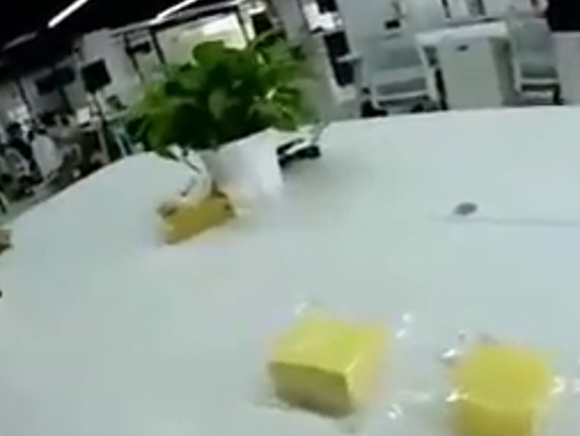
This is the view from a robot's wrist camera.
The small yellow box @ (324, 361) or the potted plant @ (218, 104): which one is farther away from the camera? Looks like the potted plant.
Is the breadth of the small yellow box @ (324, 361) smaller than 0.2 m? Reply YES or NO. YES
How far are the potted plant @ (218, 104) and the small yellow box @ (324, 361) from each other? Best guess: 0.530 m.
